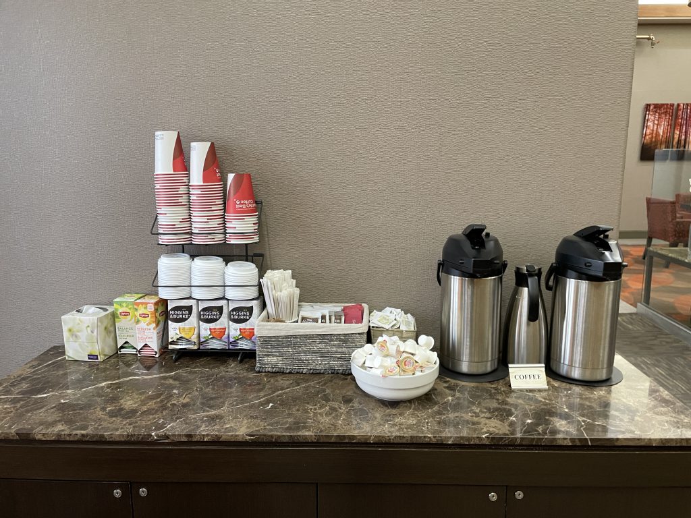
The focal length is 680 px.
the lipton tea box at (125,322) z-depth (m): 1.8
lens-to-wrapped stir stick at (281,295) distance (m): 1.8
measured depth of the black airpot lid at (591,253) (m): 1.6
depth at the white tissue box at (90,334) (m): 1.8
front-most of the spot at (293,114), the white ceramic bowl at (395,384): white ceramic bowl at (395,384)
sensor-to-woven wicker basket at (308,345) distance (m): 1.7
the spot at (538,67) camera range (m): 1.8
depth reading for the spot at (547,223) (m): 1.9
